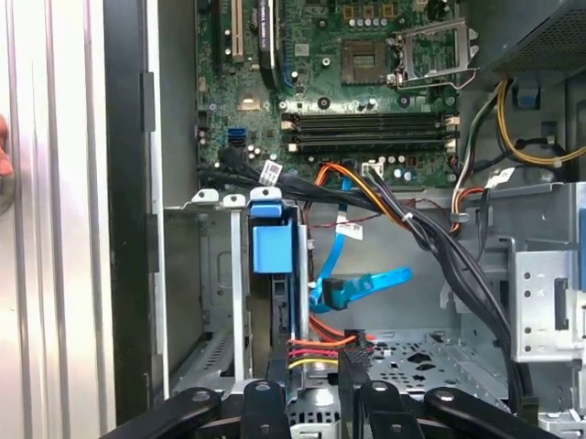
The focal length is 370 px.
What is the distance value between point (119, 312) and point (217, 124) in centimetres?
20.9

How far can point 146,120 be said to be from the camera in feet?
0.63

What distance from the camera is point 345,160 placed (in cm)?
32.0

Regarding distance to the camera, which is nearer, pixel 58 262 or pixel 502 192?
pixel 502 192

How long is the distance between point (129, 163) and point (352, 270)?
0.782ft

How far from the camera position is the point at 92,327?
1.213ft

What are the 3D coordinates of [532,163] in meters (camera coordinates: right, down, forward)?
(0.201, -0.050, 0.299)

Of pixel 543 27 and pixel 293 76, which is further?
pixel 293 76

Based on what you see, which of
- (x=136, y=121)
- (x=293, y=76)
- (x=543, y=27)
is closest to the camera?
(x=136, y=121)

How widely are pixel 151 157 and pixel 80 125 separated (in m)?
0.23

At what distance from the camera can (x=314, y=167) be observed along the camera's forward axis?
1.114 ft

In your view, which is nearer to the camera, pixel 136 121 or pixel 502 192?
pixel 136 121

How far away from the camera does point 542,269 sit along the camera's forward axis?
0.20 metres

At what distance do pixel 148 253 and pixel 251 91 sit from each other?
0.688 feet

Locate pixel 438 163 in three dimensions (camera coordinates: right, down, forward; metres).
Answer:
(0.138, -0.057, 0.339)

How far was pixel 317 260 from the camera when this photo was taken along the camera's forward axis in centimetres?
35.7

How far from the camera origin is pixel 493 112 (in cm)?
34.2

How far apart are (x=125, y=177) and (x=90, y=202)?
0.21 metres

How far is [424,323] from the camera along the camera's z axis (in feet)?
1.18

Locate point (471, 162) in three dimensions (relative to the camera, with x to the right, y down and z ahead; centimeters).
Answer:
(16.6, -5.7, 33.3)

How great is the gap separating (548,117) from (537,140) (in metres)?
0.03

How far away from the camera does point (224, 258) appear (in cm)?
36.0

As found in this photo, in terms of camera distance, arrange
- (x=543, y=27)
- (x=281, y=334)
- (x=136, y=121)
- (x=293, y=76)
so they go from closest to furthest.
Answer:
1. (x=136, y=121)
2. (x=281, y=334)
3. (x=543, y=27)
4. (x=293, y=76)
